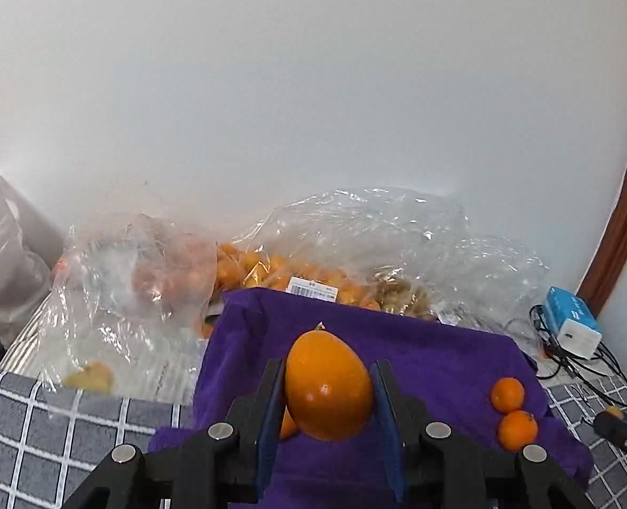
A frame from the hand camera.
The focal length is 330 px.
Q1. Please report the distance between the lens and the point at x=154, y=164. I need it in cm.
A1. It's roughly 39.9 centimetres from the lens.

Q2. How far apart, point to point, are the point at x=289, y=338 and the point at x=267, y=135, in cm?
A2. Approximately 25.5 centimetres.

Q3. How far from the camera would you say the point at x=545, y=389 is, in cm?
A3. It's roughly 31.7 centimetres from the lens.

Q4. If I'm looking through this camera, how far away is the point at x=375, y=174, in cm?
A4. Close to 43.7 centimetres.

